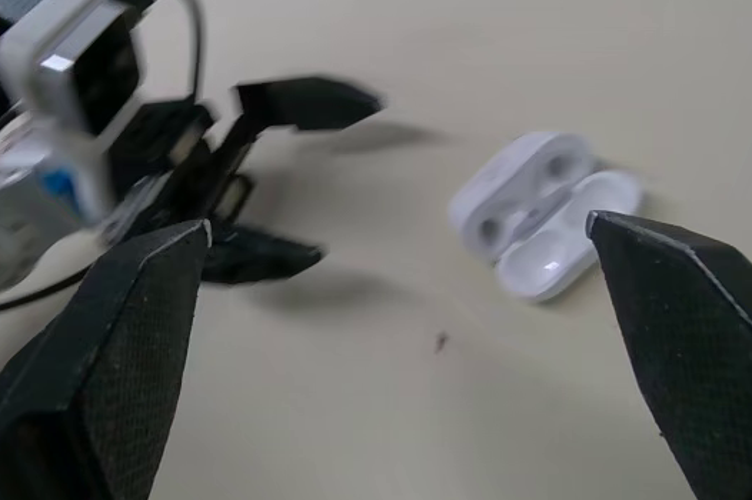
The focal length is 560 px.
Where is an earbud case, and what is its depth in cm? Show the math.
Location: (522, 209)
Endpoints: (491, 262), (594, 159)
Span in pixels = √((594 − 491)² + (262 − 159)²) = 146 px
Real span ≈ 5.2 cm
Depth = focal length × real span ÷ span in pixels = 560 × 5.2 ÷ 146 = 19.9 cm
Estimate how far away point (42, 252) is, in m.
0.274
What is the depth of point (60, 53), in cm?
19.8
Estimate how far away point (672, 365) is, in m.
0.078
